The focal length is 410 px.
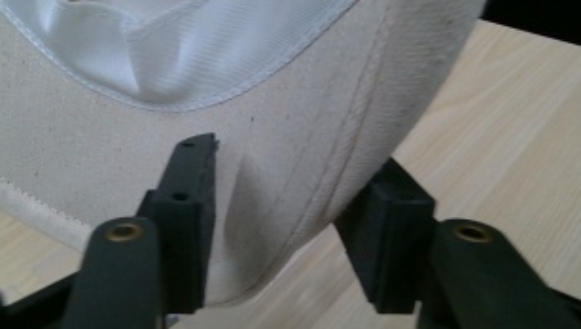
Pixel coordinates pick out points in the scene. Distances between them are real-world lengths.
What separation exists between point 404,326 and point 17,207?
19.5 cm

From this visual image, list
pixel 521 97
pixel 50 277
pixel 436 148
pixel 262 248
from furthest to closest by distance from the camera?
pixel 521 97 > pixel 436 148 > pixel 50 277 > pixel 262 248

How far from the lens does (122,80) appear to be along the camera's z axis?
17.0 centimetres

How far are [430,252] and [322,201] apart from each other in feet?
0.077

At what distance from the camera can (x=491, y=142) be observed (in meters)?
0.306

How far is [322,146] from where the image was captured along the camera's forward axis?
0.286ft

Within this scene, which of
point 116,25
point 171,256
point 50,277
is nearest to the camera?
point 171,256

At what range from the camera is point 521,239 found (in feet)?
0.833

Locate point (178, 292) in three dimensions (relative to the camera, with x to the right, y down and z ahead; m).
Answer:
(-0.023, 0.026, 0.081)

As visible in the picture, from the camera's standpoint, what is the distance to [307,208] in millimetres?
92

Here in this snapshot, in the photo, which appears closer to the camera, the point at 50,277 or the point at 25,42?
the point at 25,42

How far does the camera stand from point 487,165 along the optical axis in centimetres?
29.3

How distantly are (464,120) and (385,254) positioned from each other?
0.886 feet

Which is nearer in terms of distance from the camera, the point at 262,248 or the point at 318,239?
the point at 262,248

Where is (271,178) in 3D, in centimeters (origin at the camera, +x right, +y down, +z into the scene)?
(-0.5, 0.4, 10.2)

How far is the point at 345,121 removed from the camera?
81 millimetres

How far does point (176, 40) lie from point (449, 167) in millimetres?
210

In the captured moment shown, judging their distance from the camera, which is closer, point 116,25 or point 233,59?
point 233,59

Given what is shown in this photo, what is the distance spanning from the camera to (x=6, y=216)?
0.292 m

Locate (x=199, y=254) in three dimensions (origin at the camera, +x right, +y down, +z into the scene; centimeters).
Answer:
(-1.8, 1.8, 8.1)

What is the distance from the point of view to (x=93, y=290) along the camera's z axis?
57 millimetres

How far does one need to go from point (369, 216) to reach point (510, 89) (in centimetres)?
30.7
